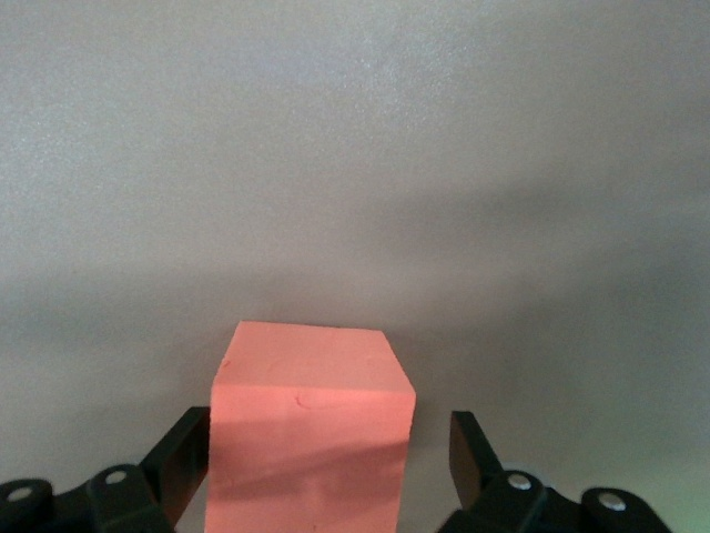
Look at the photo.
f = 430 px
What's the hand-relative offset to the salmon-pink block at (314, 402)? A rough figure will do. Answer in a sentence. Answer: Reaching the salmon-pink block at (314, 402) means the fingers travel 0 cm left, 3 cm up and 3 cm back.
